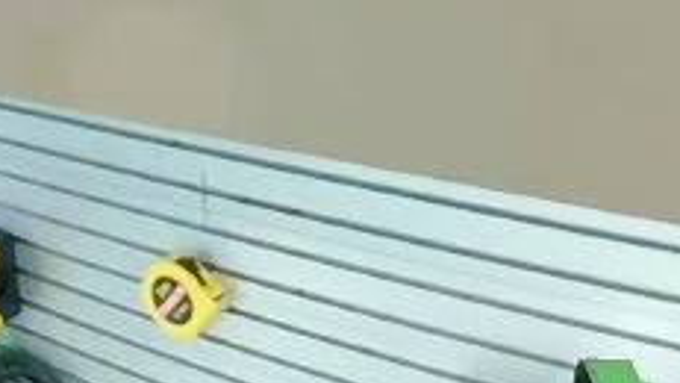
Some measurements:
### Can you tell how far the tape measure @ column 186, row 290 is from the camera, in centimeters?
75.3 cm

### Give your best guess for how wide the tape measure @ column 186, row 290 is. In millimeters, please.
56 mm

